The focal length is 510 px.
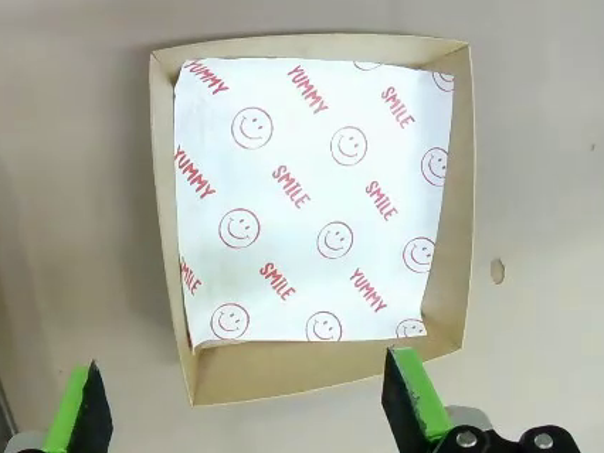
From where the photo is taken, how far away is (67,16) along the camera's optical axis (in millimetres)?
182

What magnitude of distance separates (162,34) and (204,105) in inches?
1.39

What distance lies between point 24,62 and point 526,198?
0.26 metres

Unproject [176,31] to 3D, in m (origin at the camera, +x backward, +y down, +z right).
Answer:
(-0.198, -0.081, -0.051)

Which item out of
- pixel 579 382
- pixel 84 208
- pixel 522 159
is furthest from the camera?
pixel 579 382

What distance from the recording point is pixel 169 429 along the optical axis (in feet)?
0.79

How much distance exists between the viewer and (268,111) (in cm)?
21.2

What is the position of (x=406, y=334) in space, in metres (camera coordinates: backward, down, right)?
(-0.248, 0.054, 0.052)

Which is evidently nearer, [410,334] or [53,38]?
[53,38]

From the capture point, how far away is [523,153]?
267mm

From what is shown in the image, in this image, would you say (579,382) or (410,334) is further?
(579,382)

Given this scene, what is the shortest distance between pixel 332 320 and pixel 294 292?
0.03 metres

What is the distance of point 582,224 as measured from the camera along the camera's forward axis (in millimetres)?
295

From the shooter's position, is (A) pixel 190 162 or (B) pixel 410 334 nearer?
(A) pixel 190 162

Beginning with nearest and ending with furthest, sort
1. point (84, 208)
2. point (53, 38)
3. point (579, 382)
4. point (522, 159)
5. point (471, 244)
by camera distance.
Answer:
1. point (53, 38)
2. point (84, 208)
3. point (471, 244)
4. point (522, 159)
5. point (579, 382)

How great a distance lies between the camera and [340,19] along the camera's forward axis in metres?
0.22

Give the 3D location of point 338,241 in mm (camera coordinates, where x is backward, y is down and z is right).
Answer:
(-237, 7, 17)

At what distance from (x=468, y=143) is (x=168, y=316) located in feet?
0.51

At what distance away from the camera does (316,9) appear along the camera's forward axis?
0.702ft

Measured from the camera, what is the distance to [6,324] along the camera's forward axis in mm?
203

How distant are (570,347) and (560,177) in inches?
4.87

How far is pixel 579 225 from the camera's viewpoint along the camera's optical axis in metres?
0.29
